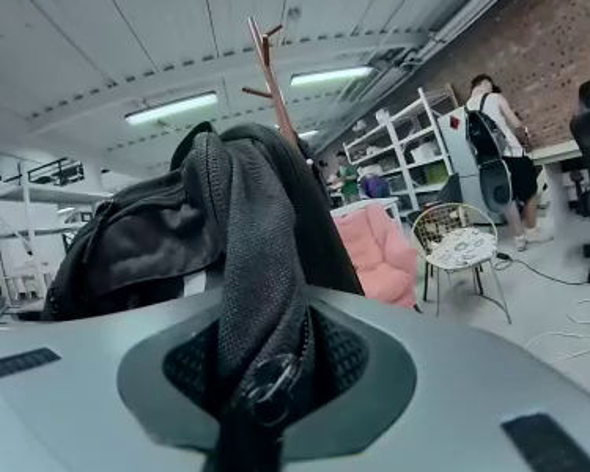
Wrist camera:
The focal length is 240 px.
> please estimate depth for the spot at (195, 35)
1.70m
> Is the spot at (92, 180) nearer the camera than the spot at (441, 73), or is it the reverse?
the spot at (441, 73)
> For the spot at (110, 118) and the spot at (137, 137), which is farther from the camera?
the spot at (137, 137)
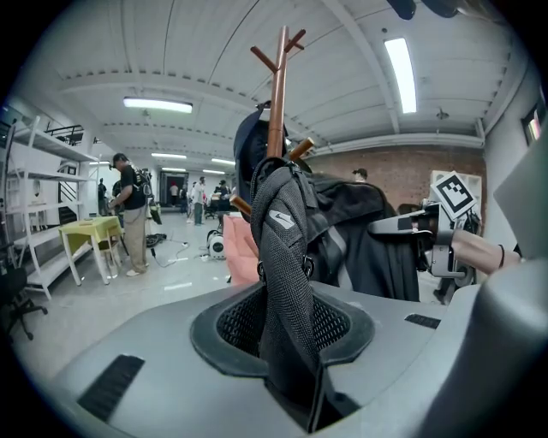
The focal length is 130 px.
> please estimate depth for the spot at (312, 129)
2.84m
> Is the spot at (230, 107) nearer the camera than the spot at (362, 130), or is it the reverse?
the spot at (230, 107)
> For the spot at (227, 173) and the spot at (372, 166), which is farther from the camera?
the spot at (227, 173)
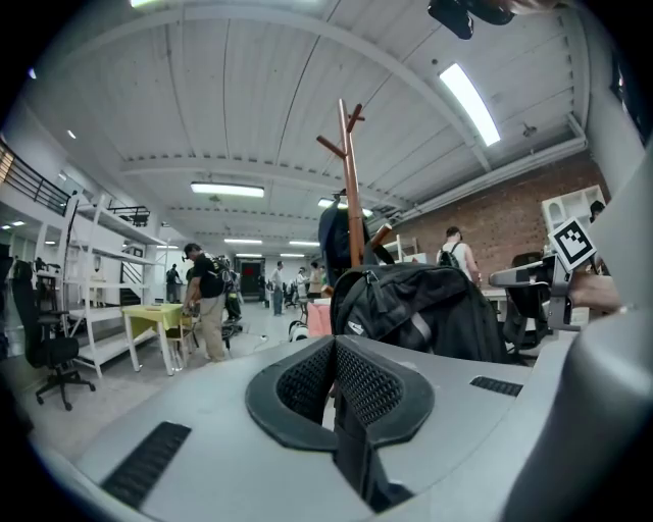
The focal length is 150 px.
> please estimate depth for the spot at (395, 189)
2.99m
> Is the spot at (216, 240) nearer the camera than the spot at (278, 190), or is it the reverse?
the spot at (278, 190)
> For the spot at (312, 179) and the spot at (212, 227), which is farther from the camera?
the spot at (212, 227)
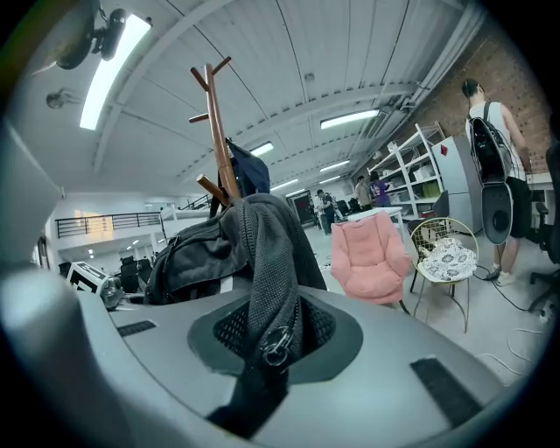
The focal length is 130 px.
> please estimate depth for the spot at (241, 103)
1.57m
> Is the spot at (163, 190) nearer the camera than the spot at (308, 118), or is it the reverse?
the spot at (308, 118)
> For the spot at (374, 132) and the spot at (262, 102), which is farther from the camera?
the spot at (374, 132)
